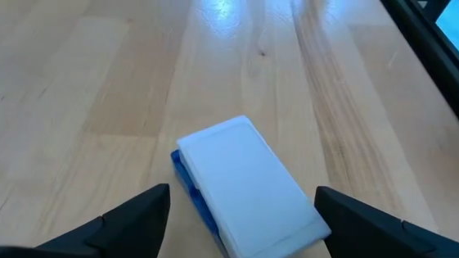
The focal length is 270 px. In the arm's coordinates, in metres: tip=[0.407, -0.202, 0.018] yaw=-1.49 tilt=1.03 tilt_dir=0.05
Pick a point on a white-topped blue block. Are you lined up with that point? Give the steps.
White-topped blue block: at (247, 192)
Spot straight below the gripper: (241, 196)
Error right in the image ≈ 0.001 m
Error up in the image ≈ -0.004 m
Image right, in the arm's axes = (cos(yaw), sin(yaw)) = (cos(-1.49), sin(-1.49)) = (0.081, -0.997)
Image up, in the arm's axes = (-sin(yaw), cos(yaw)) = (0.997, 0.081)
Move = error right × image right + error up × image up = 0.001 × (0.081, -0.997) + (-0.004) × (0.997, 0.081) = (-0.004, -0.001) m
Target = tip + move = (0.407, -0.202) + (-0.004, -0.001) = (0.403, -0.203) m
Length of the move = √((-0.004)² + (-0.001)²) = 0.004 m
Lined up (within 0.02 m)? 0.004 < 0.02, so yes
